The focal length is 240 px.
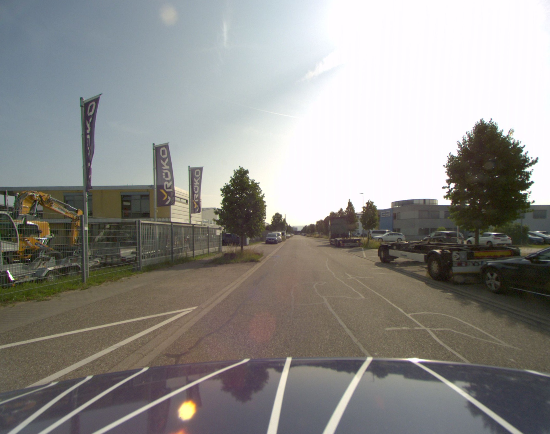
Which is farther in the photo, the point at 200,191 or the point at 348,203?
the point at 348,203

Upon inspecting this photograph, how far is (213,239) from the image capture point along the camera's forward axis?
746 inches

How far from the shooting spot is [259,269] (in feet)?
39.3

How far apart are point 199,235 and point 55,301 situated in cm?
1044

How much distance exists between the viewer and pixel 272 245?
31543mm

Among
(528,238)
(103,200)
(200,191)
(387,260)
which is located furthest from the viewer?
(103,200)

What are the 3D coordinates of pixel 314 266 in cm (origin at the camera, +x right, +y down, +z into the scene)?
(207, 262, 1226)

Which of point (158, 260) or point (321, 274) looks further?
point (158, 260)

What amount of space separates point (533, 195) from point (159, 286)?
14.3 m

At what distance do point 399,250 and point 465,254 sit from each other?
18.5ft

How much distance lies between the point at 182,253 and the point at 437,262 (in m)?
12.3

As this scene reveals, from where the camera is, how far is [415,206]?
4447cm

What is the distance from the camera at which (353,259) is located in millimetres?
16149

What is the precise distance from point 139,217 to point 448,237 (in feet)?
129

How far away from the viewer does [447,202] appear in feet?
36.3

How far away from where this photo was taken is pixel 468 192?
31.3 feet

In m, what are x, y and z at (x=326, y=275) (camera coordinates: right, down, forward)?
(2.13, 2.41, 9.43)

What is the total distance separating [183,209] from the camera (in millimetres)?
34912

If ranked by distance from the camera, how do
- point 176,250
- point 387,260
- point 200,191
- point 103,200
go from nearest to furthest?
point 387,260, point 176,250, point 200,191, point 103,200

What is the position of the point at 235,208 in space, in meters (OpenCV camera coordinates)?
(-2.29, -0.43, 14.34)

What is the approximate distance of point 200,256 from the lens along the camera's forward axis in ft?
52.4

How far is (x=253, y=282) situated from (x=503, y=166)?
10.5 m

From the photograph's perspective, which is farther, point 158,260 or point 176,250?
point 176,250
